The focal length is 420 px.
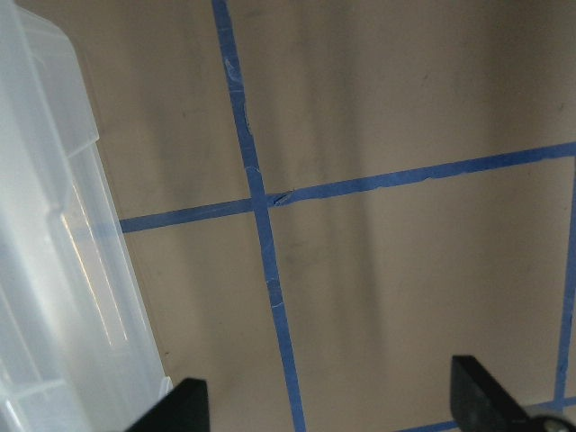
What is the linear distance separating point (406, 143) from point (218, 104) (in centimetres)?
13.0

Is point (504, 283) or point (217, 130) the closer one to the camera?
point (217, 130)

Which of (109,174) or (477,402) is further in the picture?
(109,174)

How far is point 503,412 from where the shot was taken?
4.34 inches

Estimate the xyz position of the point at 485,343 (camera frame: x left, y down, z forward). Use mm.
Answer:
(-165, 107, 352)

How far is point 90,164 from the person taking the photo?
0.274 metres

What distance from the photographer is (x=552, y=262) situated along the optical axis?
0.331 meters

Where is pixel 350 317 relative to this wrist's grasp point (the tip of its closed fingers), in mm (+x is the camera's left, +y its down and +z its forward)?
(-36, 23, 172)

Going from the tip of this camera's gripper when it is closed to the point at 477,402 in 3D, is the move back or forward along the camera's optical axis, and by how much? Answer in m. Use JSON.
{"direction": "back", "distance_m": 0.036}

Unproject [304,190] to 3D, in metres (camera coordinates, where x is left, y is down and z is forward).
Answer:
(-0.010, -0.018, 0.294)

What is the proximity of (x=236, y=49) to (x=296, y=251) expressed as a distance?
0.471 feet

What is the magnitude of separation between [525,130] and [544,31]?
6.4cm

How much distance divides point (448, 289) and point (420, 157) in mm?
111

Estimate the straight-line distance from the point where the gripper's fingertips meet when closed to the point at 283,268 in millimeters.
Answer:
154

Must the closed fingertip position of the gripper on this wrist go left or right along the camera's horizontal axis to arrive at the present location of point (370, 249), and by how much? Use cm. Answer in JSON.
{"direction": "right", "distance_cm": 4.9}

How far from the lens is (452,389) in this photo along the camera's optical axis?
0.476 ft

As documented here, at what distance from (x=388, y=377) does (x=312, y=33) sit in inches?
10.91

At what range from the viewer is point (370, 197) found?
30.0 cm

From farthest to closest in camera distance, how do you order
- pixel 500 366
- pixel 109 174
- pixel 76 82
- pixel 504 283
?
pixel 500 366
pixel 504 283
pixel 109 174
pixel 76 82

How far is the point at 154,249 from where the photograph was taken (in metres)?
0.299

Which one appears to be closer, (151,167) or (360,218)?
(151,167)

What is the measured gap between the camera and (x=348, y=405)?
36.2 centimetres

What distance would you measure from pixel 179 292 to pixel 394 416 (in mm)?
221

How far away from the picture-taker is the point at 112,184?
28.1 cm

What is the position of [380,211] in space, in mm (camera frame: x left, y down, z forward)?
(-66, -4, 304)

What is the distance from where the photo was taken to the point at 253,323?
0.326m

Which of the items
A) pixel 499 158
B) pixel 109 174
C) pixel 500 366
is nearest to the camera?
pixel 109 174
